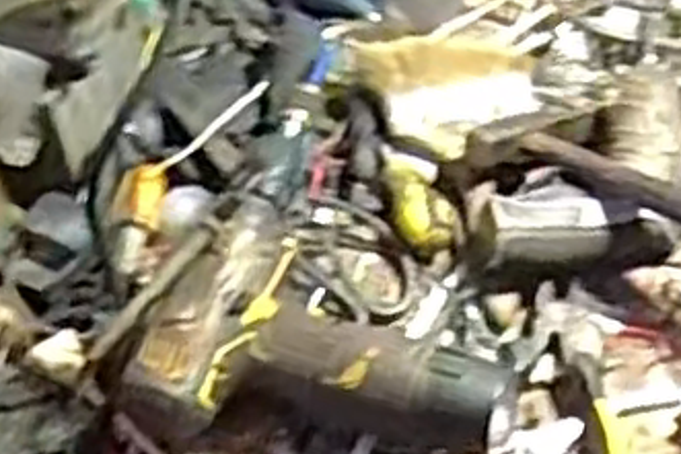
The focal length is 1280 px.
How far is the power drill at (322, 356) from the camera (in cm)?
64.6
